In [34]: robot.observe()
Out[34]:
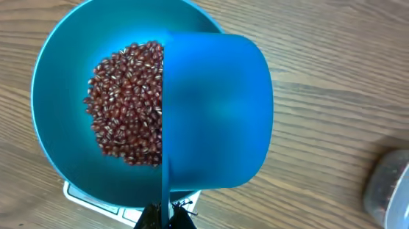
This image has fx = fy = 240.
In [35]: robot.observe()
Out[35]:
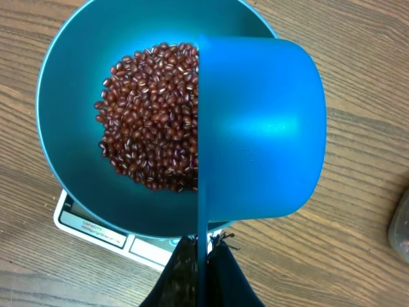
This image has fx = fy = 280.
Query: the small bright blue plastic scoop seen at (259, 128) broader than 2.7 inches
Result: no
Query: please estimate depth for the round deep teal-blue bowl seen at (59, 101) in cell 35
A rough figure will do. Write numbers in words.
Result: seven inches
